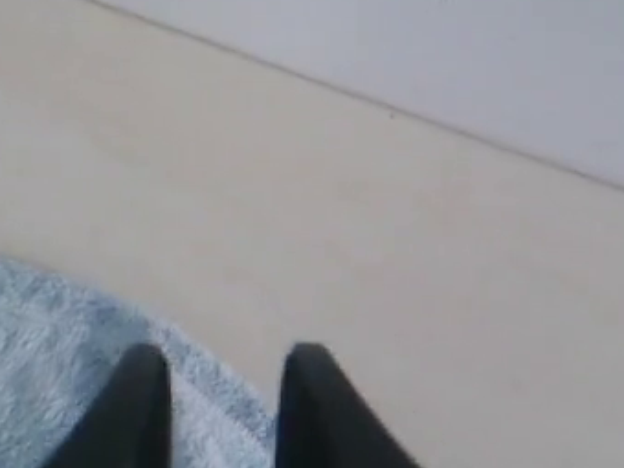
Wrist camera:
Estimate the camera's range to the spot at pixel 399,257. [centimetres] 41.2 centimetres.
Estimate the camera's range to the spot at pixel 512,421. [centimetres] 39.8 centimetres.
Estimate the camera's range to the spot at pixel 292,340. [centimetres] 39.0 centimetres.
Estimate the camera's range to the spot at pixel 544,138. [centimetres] 42.6 centimetres.
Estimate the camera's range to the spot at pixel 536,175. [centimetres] 43.9 centimetres.
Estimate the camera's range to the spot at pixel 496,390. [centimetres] 40.1 centimetres.
